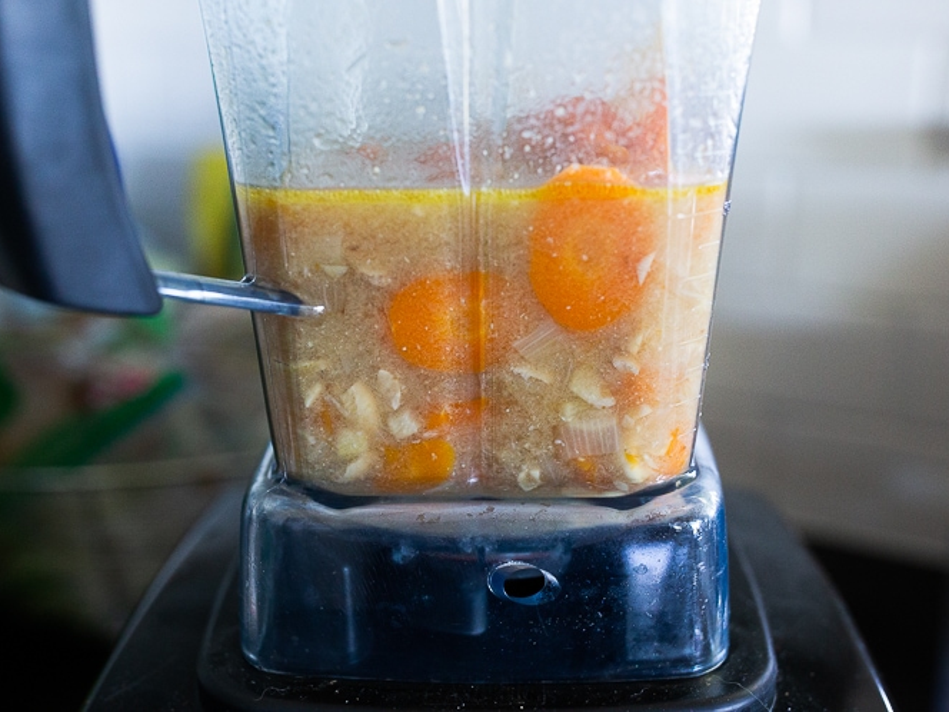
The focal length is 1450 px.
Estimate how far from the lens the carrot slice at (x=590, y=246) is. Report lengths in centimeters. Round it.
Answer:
33 cm
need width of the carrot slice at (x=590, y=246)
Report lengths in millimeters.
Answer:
28 mm
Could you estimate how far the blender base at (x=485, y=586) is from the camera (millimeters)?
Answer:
343 mm
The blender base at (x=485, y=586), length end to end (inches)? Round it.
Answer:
5 in
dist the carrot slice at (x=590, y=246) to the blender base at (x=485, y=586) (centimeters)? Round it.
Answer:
8 cm
